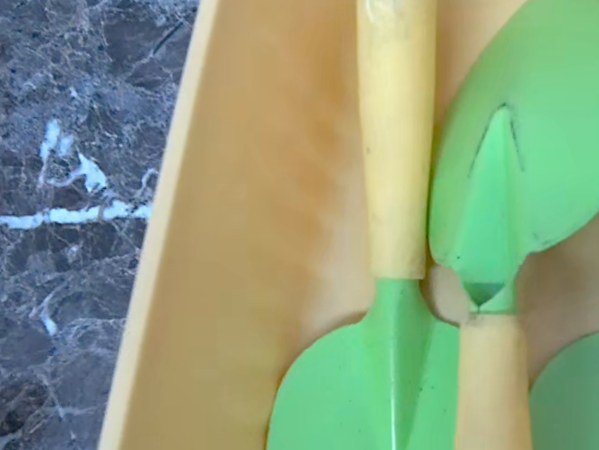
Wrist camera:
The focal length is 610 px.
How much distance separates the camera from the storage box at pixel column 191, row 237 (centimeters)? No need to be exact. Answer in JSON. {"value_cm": 16}
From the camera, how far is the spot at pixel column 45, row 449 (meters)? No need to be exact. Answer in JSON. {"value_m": 0.25}
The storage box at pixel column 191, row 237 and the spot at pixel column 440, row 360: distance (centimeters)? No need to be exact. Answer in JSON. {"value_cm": 8}
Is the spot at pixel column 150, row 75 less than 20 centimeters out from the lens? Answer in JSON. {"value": false}
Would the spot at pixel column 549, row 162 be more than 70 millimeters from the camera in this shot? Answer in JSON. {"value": true}
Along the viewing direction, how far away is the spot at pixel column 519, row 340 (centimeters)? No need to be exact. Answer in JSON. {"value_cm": 14}
